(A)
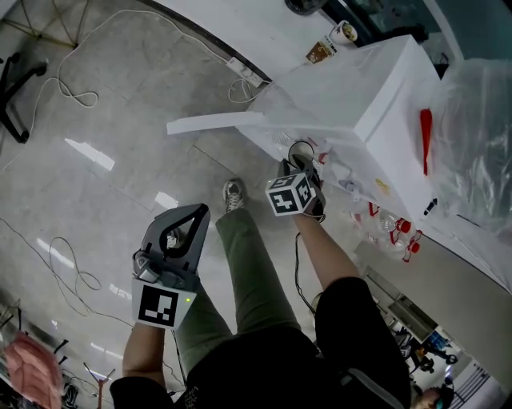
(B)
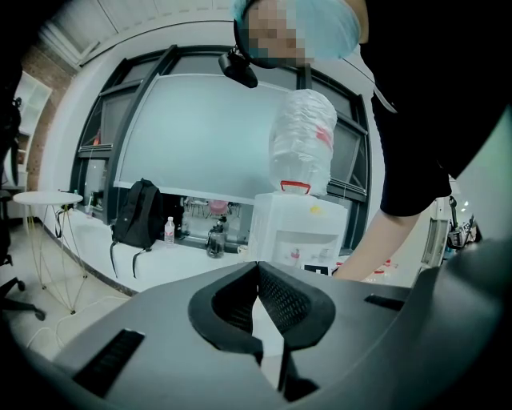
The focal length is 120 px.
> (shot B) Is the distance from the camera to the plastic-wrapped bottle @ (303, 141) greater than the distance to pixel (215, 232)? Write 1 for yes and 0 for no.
0
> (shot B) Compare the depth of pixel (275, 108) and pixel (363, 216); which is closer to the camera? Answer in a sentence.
That would be pixel (275, 108).
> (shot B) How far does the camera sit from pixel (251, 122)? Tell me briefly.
Around 96.3 centimeters.
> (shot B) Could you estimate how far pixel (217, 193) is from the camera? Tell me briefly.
99.1 centimeters from the camera.
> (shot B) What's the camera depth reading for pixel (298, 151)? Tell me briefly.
37.7 centimeters.
